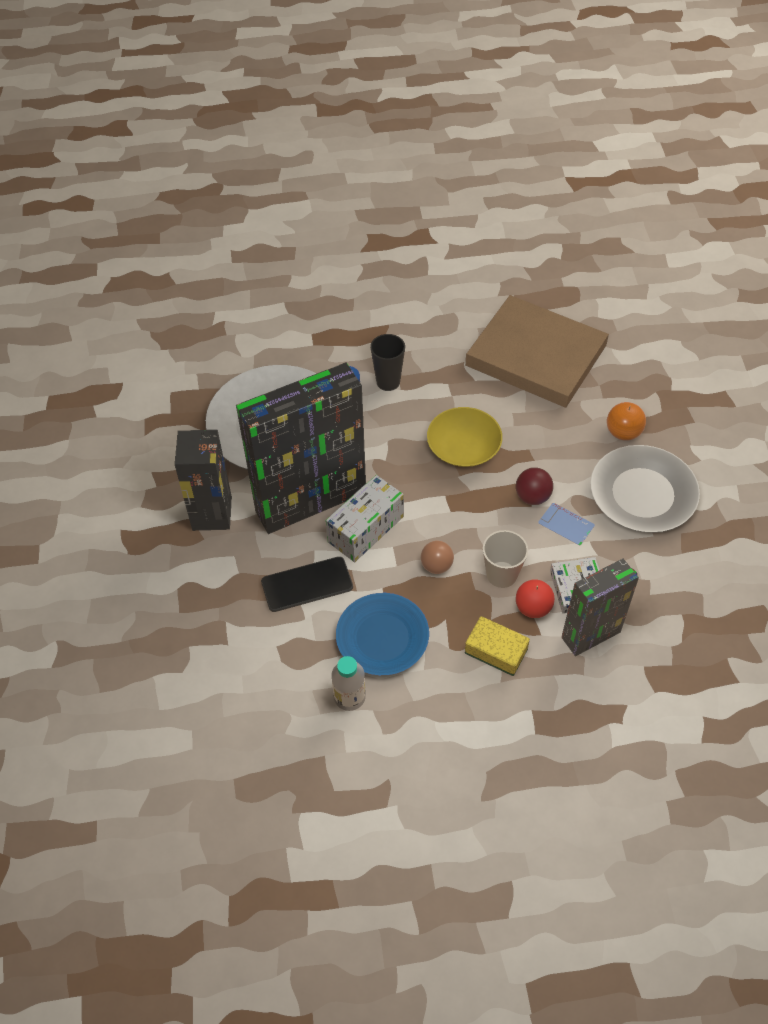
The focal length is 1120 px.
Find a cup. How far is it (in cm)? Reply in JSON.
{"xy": [388, 360], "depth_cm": 207.5}
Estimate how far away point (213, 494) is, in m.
1.891
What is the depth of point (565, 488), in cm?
202.3
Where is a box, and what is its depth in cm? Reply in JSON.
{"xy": [365, 518], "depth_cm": 190.5}
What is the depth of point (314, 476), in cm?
190.7
